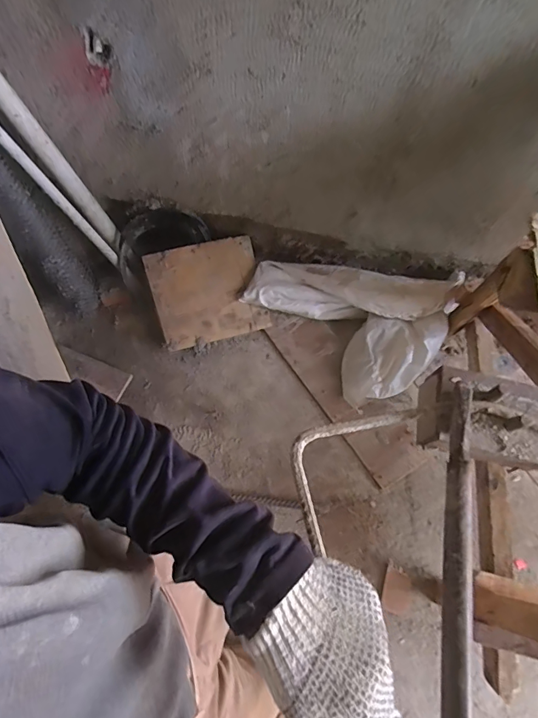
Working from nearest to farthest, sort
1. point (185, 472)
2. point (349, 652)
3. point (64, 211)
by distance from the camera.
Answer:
1. point (349, 652)
2. point (185, 472)
3. point (64, 211)

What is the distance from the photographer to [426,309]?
137.2 centimetres

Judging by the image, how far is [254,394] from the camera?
1.386 metres

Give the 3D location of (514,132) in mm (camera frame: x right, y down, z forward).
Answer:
(553, -514, 1001)

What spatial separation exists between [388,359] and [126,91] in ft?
3.512

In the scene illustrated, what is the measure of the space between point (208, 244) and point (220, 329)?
0.304 m

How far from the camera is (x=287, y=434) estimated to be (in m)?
1.320

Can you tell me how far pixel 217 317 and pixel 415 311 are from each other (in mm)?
649

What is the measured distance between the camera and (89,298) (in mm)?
1404

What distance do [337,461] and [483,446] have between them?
37.21 inches

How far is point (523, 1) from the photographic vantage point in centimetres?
77.8

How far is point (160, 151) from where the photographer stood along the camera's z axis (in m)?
1.156

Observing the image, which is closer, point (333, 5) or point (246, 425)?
point (333, 5)

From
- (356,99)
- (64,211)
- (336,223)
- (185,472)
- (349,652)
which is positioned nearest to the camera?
(349,652)

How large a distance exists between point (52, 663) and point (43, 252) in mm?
1374

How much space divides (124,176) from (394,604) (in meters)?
1.445

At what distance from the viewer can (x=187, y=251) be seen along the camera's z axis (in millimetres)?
1416

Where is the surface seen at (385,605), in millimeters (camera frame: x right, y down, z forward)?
(320, 686, 1175)

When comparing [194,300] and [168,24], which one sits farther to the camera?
[194,300]

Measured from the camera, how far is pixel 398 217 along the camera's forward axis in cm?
129.4

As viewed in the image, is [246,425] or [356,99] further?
[246,425]

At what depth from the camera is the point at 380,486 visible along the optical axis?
51.38 inches

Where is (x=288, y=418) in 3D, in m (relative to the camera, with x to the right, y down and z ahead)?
(0.059, 0.192, 1.350)
